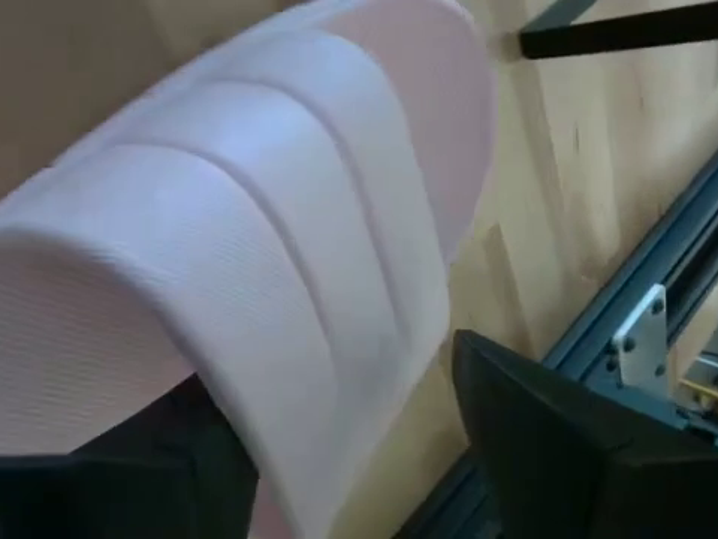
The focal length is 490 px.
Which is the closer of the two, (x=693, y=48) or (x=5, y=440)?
(x=5, y=440)

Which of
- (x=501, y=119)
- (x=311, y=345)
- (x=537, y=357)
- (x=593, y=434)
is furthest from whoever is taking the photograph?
(x=537, y=357)

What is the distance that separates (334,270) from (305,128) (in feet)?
0.090

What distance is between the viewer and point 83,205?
0.071 metres

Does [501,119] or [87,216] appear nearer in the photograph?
[87,216]

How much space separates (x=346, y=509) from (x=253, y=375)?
14.2cm

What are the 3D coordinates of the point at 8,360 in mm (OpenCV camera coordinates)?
(-71, 18, 93)

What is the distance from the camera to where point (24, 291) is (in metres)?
0.088

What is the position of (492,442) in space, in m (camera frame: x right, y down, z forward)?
(0.024, 0.031, 0.088)

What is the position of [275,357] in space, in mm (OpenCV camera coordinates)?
(-14, 15, 83)

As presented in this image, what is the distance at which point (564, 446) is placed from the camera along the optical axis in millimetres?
69

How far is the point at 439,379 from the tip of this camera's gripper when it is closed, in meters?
0.111

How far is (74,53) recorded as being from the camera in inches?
3.97

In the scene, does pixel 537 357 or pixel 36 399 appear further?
pixel 537 357

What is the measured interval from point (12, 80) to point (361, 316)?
8.8 cm

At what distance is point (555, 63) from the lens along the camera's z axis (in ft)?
0.673

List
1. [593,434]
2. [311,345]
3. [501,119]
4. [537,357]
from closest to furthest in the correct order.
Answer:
[593,434]
[311,345]
[501,119]
[537,357]

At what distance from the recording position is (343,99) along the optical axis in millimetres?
99

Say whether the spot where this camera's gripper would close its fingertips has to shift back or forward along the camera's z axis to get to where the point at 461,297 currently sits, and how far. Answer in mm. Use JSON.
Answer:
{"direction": "forward", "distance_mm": 97}

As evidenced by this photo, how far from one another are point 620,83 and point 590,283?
10.3 cm

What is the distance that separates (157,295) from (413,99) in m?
0.102

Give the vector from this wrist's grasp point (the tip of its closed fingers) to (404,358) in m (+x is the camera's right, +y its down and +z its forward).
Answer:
(0.007, 0.003, 0.011)

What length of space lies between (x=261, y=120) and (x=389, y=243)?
40mm

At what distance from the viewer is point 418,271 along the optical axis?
122 millimetres

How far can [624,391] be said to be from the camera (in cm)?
23.1

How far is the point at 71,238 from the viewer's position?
0.222 feet

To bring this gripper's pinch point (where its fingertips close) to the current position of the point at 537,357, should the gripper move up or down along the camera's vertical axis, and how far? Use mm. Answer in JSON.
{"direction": "down", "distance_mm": 27}
